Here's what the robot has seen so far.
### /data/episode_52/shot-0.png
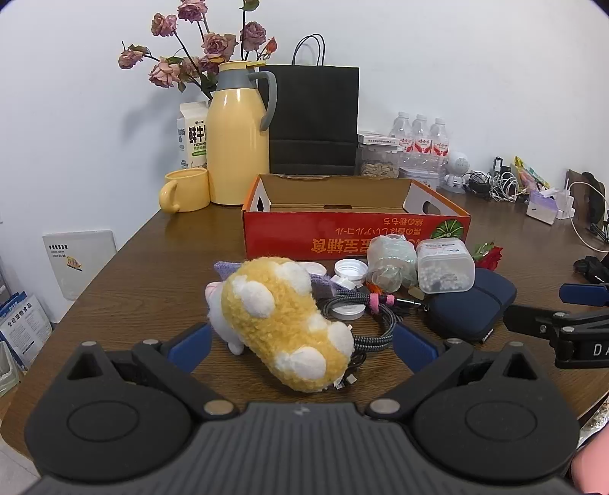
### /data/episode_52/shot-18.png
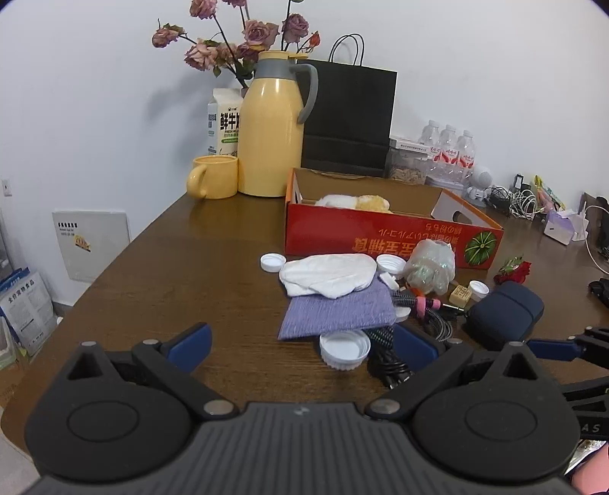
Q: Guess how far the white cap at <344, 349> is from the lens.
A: approx. 21.5cm
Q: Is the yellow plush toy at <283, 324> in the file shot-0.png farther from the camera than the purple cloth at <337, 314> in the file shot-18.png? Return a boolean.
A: false
